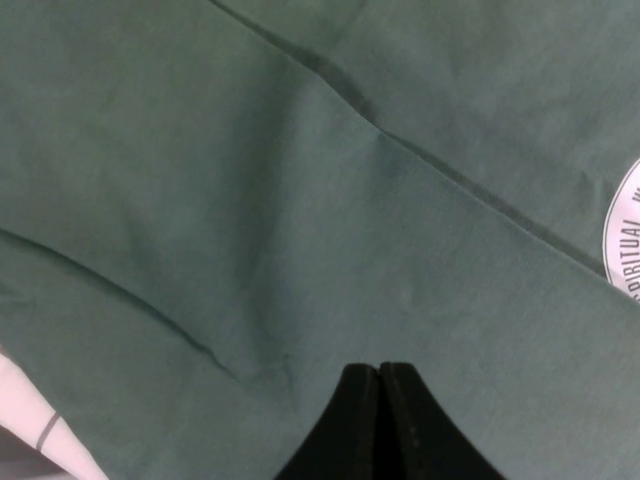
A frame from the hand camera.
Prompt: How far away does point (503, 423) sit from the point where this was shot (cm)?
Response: About 21.6cm.

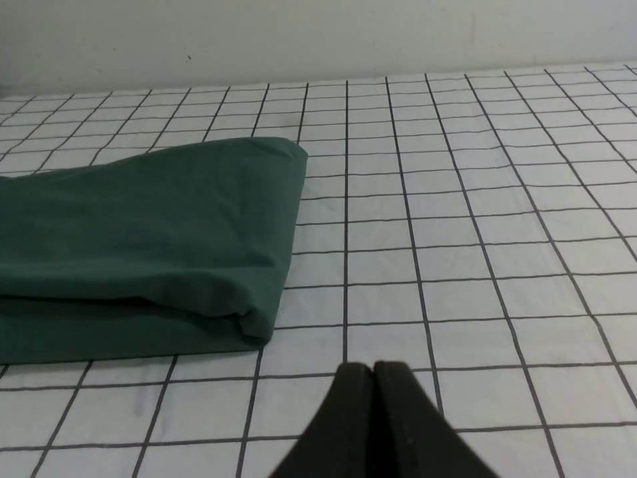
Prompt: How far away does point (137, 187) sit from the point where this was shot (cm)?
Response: About 46.0cm.

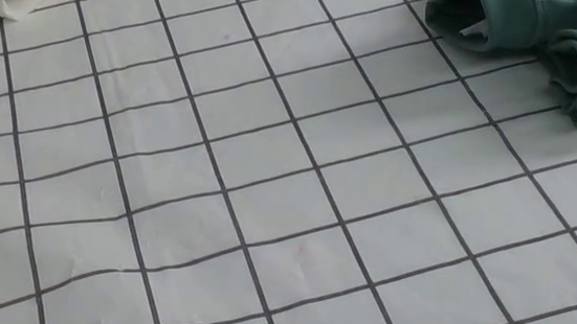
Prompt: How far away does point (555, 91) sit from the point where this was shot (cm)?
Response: About 48.3cm.

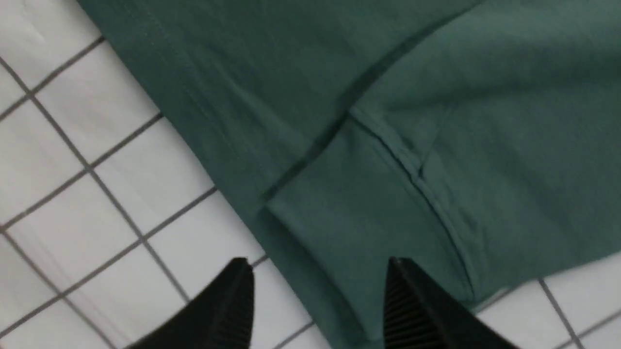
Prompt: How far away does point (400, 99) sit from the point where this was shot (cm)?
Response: About 20.0cm.

